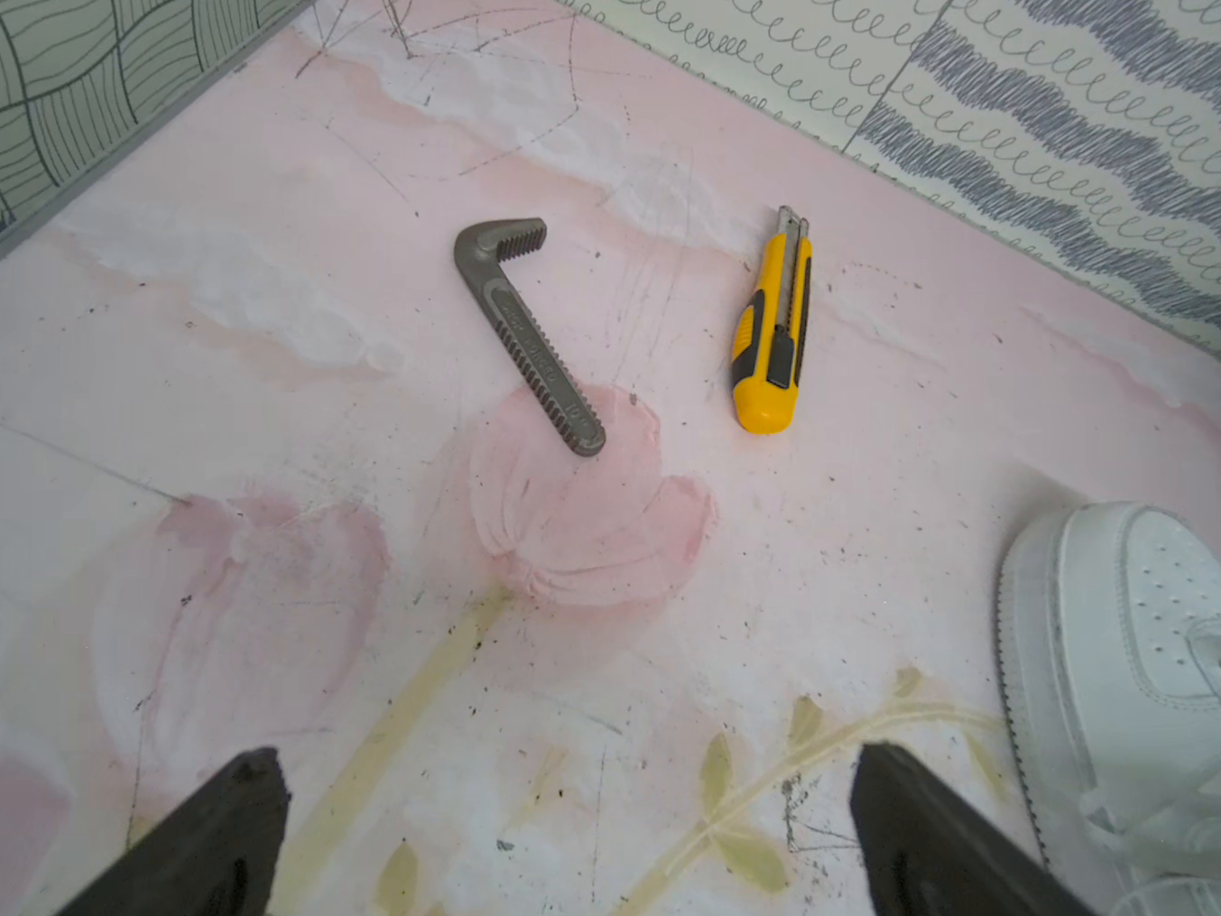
[request] Width across the yellow utility knife, please. Give it in centimeters. Round it. Write numbers in words.
[reply] four centimetres
[request] At what distance from the camera does the yellow utility knife appear? Give it in centimeters. Round it. Write numbers in words.
[reply] thirty-two centimetres
[request] From the camera, how far is the grey bent key? Give it in centimeters. Round it. Write numbers in words.
[reply] twenty-nine centimetres
